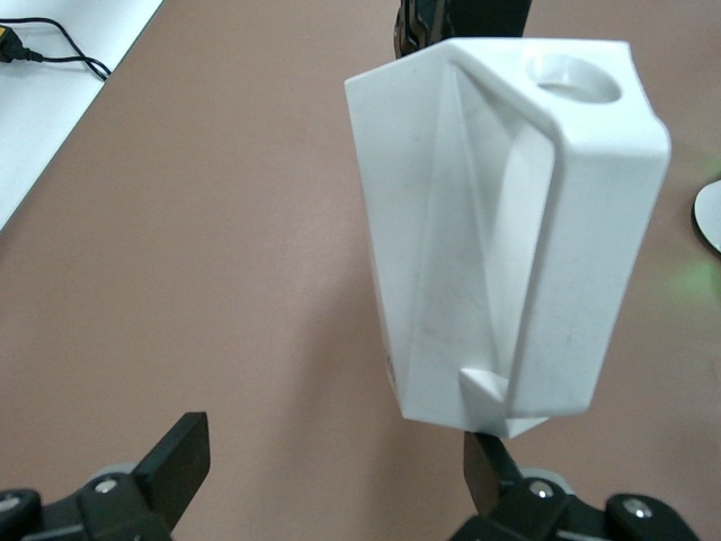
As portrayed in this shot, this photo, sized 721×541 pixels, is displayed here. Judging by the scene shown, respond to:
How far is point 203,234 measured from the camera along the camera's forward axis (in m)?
0.585

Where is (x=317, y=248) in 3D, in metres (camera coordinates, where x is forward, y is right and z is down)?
(0.594, -0.064, -0.036)

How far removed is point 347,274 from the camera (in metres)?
0.584

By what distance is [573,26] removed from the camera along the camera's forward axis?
2.629 ft

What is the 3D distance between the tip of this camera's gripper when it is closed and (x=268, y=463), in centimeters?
37.4

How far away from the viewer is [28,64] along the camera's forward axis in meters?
0.659

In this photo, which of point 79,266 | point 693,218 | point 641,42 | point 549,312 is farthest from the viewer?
point 641,42

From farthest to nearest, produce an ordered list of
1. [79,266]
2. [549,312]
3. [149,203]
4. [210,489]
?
[149,203] > [79,266] > [210,489] > [549,312]

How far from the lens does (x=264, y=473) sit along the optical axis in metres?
0.488

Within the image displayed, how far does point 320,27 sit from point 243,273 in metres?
0.461

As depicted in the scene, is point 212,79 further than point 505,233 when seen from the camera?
Yes

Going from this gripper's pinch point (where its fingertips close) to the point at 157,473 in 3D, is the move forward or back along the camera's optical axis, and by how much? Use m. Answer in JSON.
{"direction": "back", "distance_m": 0.049}

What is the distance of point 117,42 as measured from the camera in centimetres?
68.9

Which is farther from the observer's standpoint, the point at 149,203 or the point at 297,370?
the point at 149,203

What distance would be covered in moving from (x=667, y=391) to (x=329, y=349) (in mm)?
444

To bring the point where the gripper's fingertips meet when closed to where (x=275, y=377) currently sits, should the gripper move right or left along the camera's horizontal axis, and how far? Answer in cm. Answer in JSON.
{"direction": "left", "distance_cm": 9.7}

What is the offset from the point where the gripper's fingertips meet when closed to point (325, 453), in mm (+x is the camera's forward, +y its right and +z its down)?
(337, -35, 143)

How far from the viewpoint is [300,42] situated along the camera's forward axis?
28.56 inches

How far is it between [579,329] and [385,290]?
6.7cm

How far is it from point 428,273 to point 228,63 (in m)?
0.688

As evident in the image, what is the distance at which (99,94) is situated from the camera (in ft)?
2.134

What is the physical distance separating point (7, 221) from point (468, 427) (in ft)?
2.181

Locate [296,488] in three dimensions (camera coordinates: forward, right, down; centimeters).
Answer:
(48.6, -7.5, 23.8)

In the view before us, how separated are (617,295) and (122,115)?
72.2 centimetres

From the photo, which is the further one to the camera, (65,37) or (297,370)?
(65,37)

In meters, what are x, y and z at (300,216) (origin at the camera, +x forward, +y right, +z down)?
(0.609, -0.089, -0.081)

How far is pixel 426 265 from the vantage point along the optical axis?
145 millimetres
